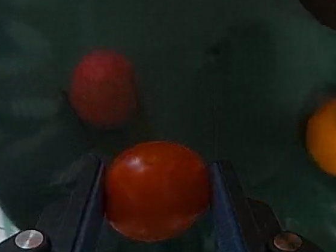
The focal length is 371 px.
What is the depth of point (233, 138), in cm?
17.8
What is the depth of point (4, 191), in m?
0.135
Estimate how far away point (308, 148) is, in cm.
17.3
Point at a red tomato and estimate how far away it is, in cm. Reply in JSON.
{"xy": [158, 198], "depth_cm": 10.5}
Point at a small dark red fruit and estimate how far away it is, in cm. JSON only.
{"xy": [102, 86], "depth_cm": 14.7}
